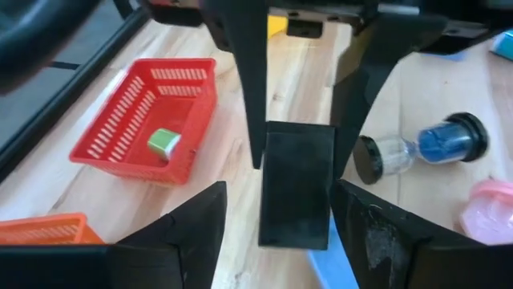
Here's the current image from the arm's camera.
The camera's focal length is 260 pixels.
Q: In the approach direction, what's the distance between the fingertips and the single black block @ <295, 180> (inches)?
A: 0.5 in.
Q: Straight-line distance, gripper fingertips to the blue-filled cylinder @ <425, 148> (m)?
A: 0.190 m.
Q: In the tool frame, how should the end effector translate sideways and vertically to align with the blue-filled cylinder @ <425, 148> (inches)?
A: Right: 5.6 in, down: 1.0 in.
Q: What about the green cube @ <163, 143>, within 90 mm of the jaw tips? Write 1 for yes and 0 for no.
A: 0
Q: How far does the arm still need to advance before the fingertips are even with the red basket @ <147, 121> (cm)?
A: 23.4 cm.
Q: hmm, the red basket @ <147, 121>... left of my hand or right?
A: Left.
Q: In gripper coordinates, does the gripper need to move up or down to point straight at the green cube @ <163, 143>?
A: Down.
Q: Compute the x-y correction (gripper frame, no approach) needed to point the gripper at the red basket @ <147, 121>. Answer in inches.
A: Left: 6.1 in, down: 1.1 in.
